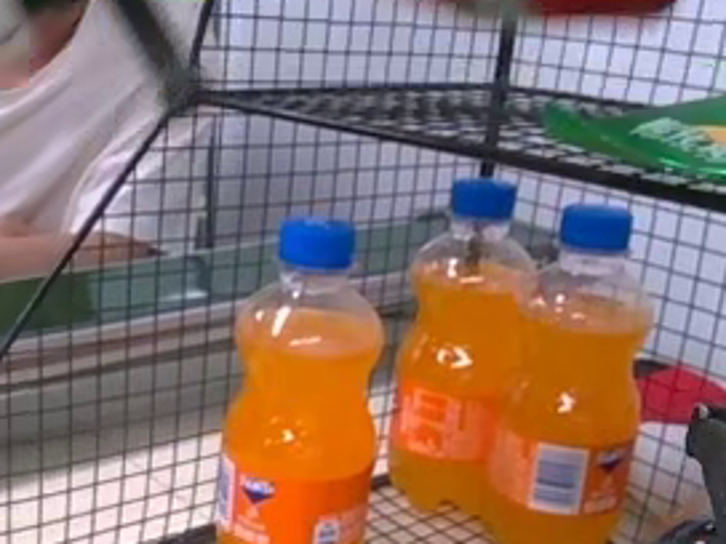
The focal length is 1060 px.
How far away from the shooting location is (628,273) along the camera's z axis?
455 millimetres

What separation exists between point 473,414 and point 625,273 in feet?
0.305

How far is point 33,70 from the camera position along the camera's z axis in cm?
102.4

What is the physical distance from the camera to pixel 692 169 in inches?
9.13

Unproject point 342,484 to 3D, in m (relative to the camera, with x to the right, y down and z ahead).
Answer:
(-0.007, 0.081, 0.402)

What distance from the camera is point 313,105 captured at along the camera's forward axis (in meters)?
0.407

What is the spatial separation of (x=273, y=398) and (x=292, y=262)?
5.2 centimetres

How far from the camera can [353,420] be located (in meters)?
0.403

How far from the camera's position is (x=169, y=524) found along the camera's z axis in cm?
47.2

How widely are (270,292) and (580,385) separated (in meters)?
0.136

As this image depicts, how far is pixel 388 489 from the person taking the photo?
1.751 ft

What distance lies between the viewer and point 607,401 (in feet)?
1.468

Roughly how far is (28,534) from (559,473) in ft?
0.774

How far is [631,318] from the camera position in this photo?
17.67 inches

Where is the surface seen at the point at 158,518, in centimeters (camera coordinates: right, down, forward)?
(-9.5, 11.6, 48.2)

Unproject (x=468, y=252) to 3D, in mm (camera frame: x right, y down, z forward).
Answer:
(47, -9, 495)
